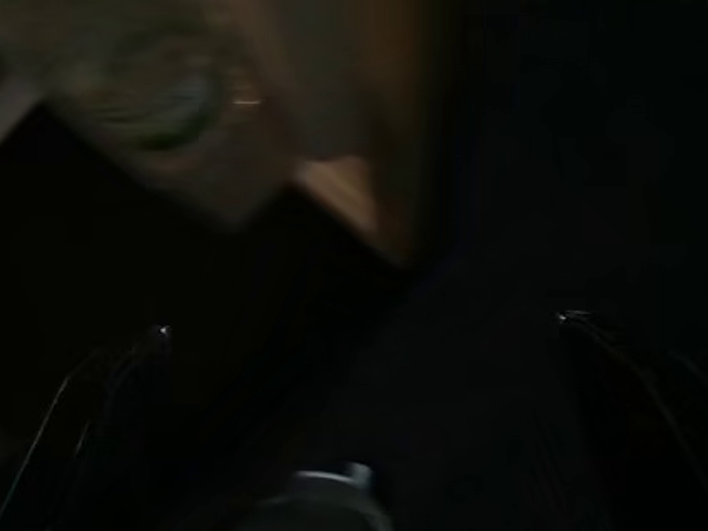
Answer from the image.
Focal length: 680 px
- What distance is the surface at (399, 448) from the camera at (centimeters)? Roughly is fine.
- around 48 centimeters
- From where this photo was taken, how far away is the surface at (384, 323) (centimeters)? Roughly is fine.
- around 49 centimeters
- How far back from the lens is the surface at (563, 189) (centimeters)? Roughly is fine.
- around 50 centimeters
